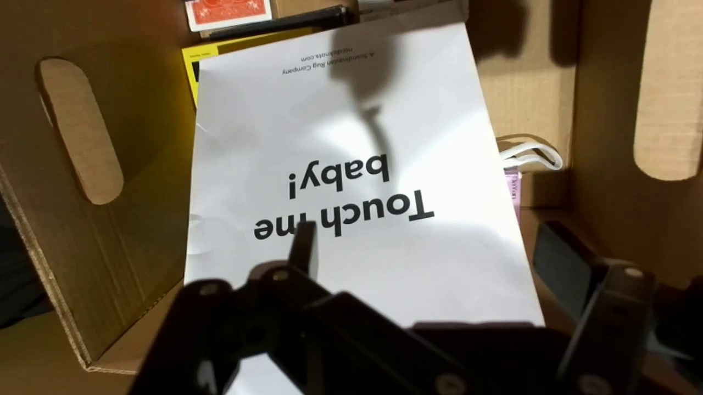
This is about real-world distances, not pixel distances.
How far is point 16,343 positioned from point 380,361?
38.6 centimetres

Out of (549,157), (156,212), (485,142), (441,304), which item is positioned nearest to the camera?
(441,304)

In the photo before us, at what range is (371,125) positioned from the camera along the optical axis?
1.024 feet

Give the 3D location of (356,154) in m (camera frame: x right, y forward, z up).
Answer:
(0.002, 0.306, 0.034)

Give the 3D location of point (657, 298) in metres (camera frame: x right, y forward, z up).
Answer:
(0.083, 0.110, -0.028)

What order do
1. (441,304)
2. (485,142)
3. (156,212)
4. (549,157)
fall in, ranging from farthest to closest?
(549,157)
(156,212)
(485,142)
(441,304)

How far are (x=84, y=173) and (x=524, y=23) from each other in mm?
394

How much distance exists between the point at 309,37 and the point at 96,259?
0.25 meters

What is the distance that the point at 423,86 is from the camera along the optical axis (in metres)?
0.31

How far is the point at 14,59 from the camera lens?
9.94 inches

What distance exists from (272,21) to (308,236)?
33.6 centimetres

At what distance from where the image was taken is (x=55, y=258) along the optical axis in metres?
0.27

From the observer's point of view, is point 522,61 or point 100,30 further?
point 522,61

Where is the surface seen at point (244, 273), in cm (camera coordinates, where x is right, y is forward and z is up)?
(-7.8, 28.7, -5.4)

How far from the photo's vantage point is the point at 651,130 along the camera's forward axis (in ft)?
0.68

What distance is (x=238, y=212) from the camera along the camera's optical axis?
30.8 cm

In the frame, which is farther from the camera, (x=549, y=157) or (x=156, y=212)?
(x=549, y=157)

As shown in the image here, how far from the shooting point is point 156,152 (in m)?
0.37

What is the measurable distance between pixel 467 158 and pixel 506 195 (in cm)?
3.7

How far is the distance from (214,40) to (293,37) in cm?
9.2

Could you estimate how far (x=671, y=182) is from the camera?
0.753 feet

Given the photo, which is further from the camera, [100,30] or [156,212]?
[156,212]

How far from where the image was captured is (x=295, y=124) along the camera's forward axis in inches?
12.96
